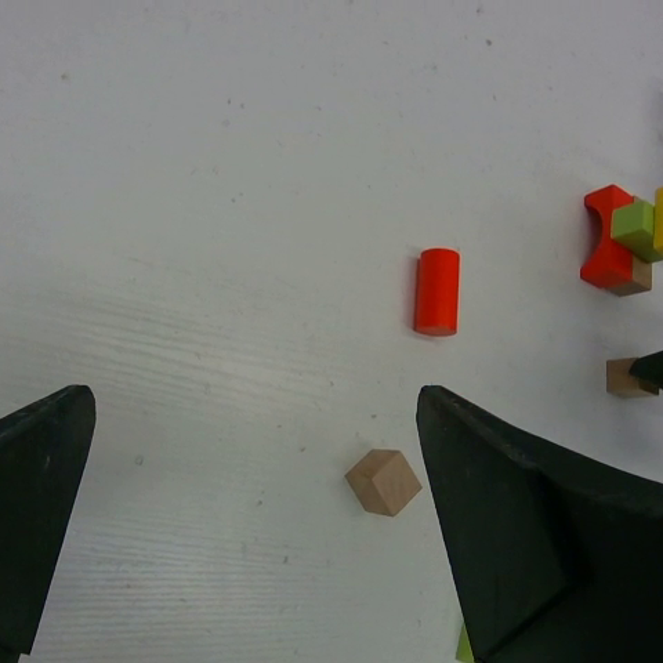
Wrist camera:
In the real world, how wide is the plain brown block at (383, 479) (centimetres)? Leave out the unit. 3.2
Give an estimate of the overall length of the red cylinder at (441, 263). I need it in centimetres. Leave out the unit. 5.5
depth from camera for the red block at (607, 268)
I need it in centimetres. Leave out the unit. 40.7
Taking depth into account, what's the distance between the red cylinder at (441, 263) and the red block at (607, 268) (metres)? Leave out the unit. 0.169
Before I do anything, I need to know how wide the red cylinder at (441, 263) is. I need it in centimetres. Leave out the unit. 2.5
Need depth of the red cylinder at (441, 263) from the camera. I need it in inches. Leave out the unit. 13.1
